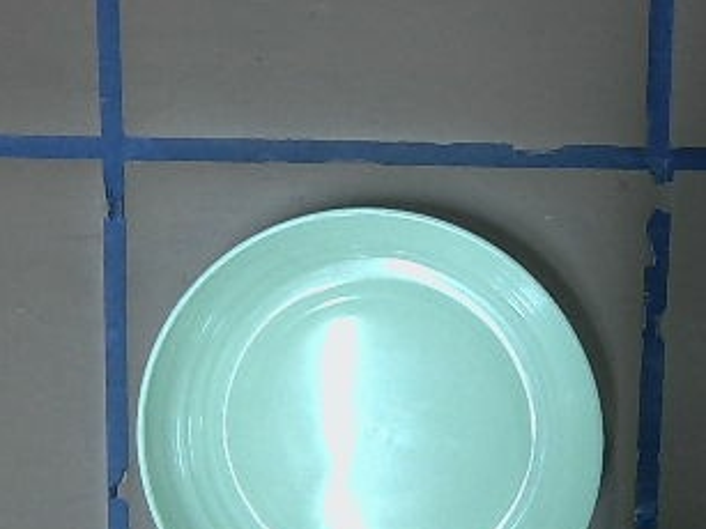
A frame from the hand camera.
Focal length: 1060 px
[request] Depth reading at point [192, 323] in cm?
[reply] About 48.1 centimetres
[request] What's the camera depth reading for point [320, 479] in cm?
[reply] About 48.8 centimetres
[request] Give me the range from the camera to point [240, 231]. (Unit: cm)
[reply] About 48.9 centimetres
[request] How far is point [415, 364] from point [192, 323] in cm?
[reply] About 10.0 centimetres
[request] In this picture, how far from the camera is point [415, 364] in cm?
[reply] About 47.5 centimetres
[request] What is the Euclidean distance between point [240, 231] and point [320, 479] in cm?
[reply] About 11.9 centimetres
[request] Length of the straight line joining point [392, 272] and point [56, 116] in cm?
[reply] About 16.7 centimetres
